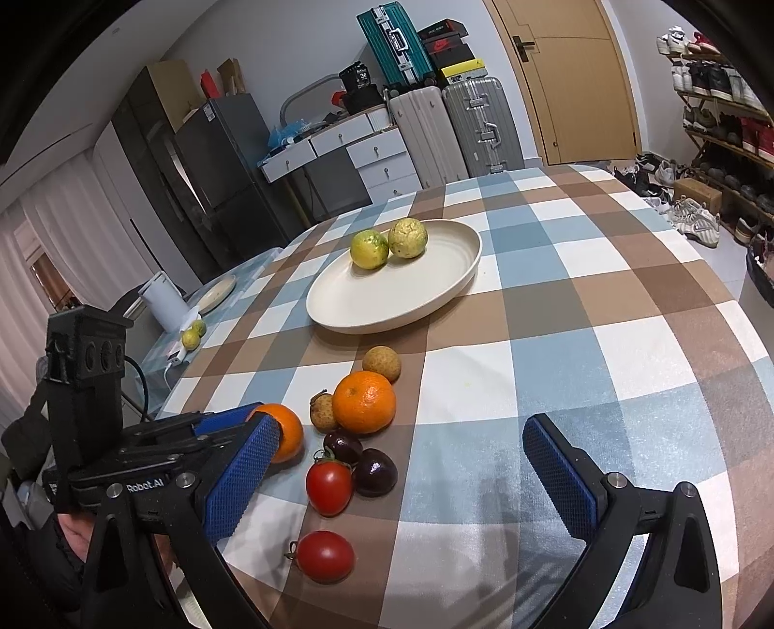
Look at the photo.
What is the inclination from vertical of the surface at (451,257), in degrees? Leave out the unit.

86

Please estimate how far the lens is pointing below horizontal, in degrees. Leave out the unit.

34

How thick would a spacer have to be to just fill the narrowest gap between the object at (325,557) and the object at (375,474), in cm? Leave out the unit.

3

